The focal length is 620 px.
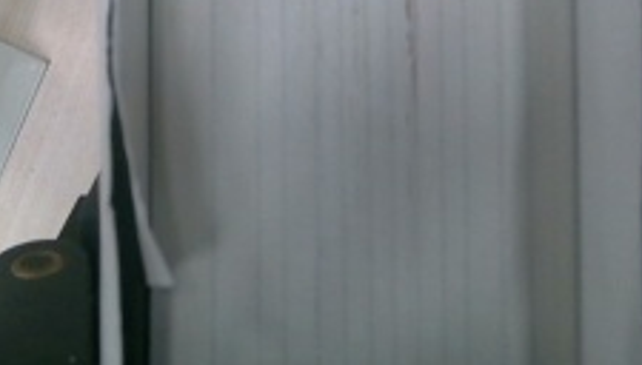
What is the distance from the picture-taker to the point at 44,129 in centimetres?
26.1

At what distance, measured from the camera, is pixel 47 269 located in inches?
2.69

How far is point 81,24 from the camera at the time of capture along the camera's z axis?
25.7cm

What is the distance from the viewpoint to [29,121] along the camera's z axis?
0.259 meters

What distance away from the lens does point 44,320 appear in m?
0.061

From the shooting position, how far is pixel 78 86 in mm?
261

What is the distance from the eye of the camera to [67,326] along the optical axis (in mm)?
60

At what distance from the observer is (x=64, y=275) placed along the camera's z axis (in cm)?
6.8

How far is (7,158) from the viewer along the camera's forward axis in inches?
10.25
